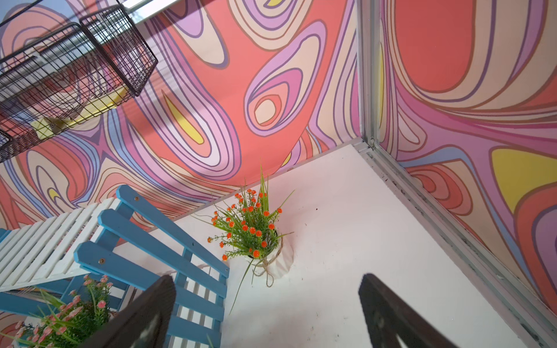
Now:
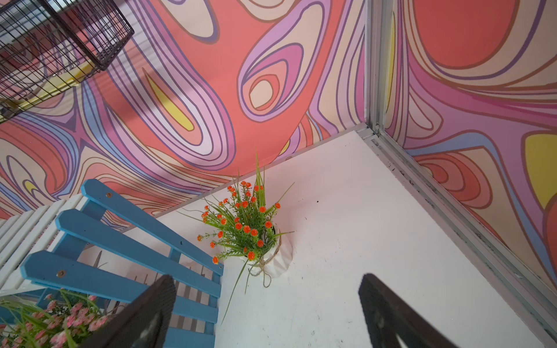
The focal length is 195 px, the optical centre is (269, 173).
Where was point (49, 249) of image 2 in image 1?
[92, 240]
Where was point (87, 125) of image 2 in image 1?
[109, 139]
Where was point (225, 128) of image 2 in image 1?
[232, 141]
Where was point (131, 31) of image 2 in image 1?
[156, 61]
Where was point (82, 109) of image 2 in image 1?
[107, 125]
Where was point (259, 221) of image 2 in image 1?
[263, 224]
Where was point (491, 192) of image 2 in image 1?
[472, 200]
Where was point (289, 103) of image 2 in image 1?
[290, 120]
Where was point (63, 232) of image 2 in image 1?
[103, 227]
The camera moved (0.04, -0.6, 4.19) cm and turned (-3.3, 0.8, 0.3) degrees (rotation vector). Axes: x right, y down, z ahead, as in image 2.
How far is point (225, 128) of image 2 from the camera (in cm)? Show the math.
In image 1: (232, 141)
Lens distortion: small
Corrected for the turn = (232, 141) rotated by (3.3, -0.8, -0.3) degrees = (229, 129)
Shift in x = 229 - 225 = 4 px, too small to triangulate
Depth ≈ 50.8 cm
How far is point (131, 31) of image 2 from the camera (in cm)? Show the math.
In image 1: (156, 61)
Lens distortion: small, but non-square pixels can throw off triangulation
Depth ≈ 30.7 cm
